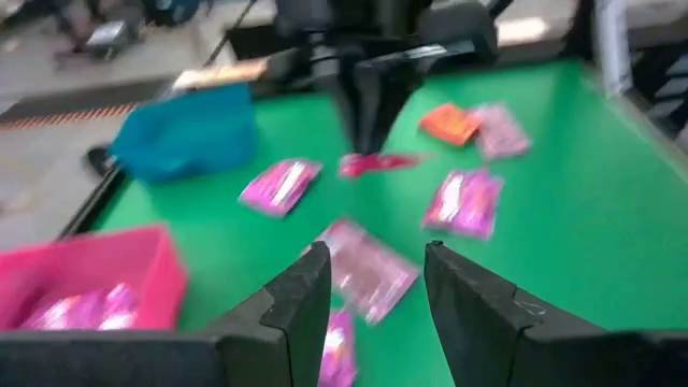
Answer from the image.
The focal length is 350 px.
Prompt: Suppose a robot must pull the pink bin near (56, 270), not push it, so it lines up with the image centre. Which side of the pink bin near (56, 270) should the gripper hold, left or right?
Response: Right.

Prompt: If the paler translucent pink packet near (462, 211) is dragged toward the pale pink packet near (273, 192), which side of the paler translucent pink packet near (462, 211) leads, left or right?
Response: Left.

Prompt: Viewed from the camera, which direction does the paler translucent pink packet near (462, 211) move if it trades places with the pale pink packet near (273, 192): left or right?
Response: Left.

Prompt: Which half of the photo, right or left, would you crop off to keep the part of the pink bin near (56, 270)?
Response: Right.

